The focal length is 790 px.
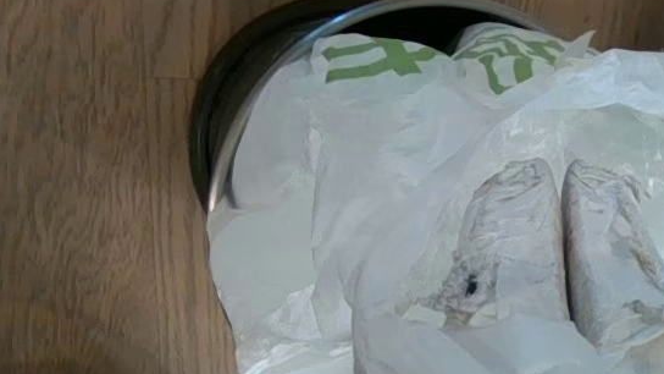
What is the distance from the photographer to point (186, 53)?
0.636 m

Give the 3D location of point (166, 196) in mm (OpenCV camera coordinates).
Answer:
(-124, 8, 647)

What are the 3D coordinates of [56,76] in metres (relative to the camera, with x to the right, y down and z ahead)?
(-0.194, -0.079, 0.628)

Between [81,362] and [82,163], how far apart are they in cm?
15.4

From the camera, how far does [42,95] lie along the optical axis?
2.058 feet

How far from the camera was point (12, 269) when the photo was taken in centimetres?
63.8

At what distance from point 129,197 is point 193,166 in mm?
54

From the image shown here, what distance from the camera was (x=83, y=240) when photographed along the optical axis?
2.107 feet

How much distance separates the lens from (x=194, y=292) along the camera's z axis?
0.657 metres

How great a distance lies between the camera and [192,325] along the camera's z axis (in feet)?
2.167

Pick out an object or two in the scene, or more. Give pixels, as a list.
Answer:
- steel bin (242, 95)
- trash bag (436, 194)

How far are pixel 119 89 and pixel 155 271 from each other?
0.462 feet

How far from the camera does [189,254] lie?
653mm

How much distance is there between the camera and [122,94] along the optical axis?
63.4 cm
